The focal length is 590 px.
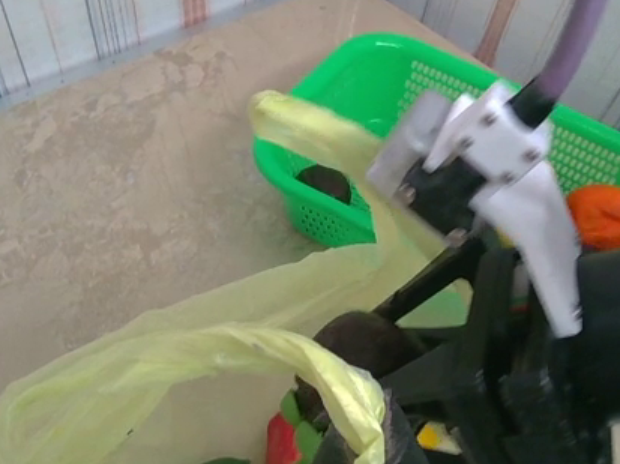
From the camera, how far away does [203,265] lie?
53.2cm

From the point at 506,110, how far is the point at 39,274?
462 millimetres

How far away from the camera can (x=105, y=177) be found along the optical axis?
582 millimetres

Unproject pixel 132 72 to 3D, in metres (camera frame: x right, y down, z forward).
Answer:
(-0.201, -0.182, 0.683)

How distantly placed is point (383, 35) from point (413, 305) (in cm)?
44.3

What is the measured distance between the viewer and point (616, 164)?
58.4 cm

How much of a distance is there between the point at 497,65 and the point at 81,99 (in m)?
0.564

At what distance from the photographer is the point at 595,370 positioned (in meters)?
0.171

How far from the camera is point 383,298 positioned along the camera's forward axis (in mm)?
275

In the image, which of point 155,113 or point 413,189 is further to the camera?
point 155,113

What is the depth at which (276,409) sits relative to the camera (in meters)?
0.452

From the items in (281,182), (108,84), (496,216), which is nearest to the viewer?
(496,216)

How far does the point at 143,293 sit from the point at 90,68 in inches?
12.81

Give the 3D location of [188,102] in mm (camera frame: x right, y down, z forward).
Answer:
(-134, -143, 661)

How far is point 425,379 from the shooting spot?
0.185 meters

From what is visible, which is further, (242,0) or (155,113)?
(242,0)

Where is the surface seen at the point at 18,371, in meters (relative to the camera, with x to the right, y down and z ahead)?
(-0.217, 0.105, 0.455)

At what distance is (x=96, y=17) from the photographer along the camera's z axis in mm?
682

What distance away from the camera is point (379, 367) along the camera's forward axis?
0.754ft

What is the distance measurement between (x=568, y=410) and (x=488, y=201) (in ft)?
0.212

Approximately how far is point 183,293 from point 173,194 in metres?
0.113

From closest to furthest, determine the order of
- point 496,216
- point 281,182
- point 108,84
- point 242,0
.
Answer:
point 496,216 → point 281,182 → point 108,84 → point 242,0

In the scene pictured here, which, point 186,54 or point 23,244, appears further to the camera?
point 186,54
